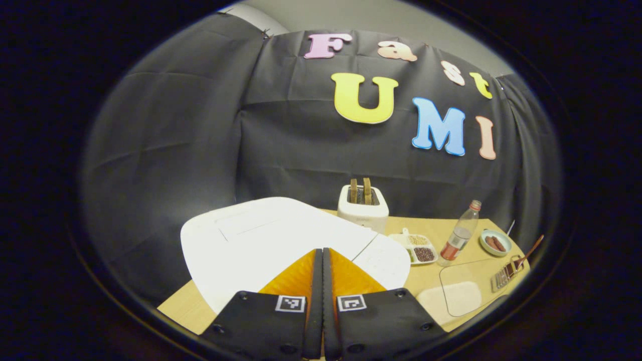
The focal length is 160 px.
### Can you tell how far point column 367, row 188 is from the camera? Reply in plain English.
Maybe 47.0 cm.

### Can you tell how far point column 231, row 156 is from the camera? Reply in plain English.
Maybe 79.5 cm.

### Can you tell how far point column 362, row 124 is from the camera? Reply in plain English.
Maybe 71.1 cm.

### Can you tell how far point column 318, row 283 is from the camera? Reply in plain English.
Maybe 8.7 cm.

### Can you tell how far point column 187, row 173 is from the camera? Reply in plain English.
Maybe 54.9 cm.

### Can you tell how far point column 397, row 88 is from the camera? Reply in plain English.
Maybe 62.8 cm.

